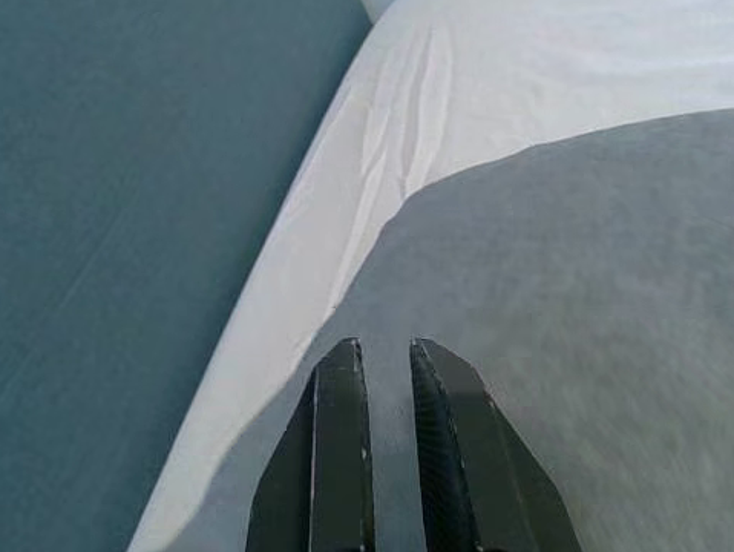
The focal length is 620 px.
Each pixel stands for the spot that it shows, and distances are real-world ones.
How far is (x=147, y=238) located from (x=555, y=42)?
15.17 inches

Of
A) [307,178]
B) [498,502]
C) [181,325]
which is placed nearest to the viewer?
[498,502]

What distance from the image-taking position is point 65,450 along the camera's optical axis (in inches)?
14.65

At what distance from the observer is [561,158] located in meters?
0.218

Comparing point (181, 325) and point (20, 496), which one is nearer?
point (20, 496)

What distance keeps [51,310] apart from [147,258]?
0.282ft

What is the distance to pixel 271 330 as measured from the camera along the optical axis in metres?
0.453

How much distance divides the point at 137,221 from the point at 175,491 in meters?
0.189

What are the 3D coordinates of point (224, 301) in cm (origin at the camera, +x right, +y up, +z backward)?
(-12.0, -2.1, -51.2)

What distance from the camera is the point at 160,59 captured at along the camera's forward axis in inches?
18.57

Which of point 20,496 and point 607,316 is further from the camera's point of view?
point 20,496

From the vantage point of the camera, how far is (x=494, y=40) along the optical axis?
0.615m

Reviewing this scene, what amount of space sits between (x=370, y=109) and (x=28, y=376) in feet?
1.431

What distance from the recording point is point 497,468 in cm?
7.5

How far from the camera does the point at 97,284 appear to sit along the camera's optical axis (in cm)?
40.2

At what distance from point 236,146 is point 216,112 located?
1.39 inches

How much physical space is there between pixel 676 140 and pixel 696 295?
0.085 meters

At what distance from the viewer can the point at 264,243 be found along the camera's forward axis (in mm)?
571

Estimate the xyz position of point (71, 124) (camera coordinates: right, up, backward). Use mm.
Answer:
(-196, 100, -397)

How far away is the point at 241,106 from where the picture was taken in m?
0.560

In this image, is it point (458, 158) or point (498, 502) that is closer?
point (498, 502)

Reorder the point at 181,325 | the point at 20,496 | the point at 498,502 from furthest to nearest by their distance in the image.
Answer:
1. the point at 181,325
2. the point at 20,496
3. the point at 498,502

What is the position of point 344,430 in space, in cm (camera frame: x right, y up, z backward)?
(-0.3, -2.0, -8.1)
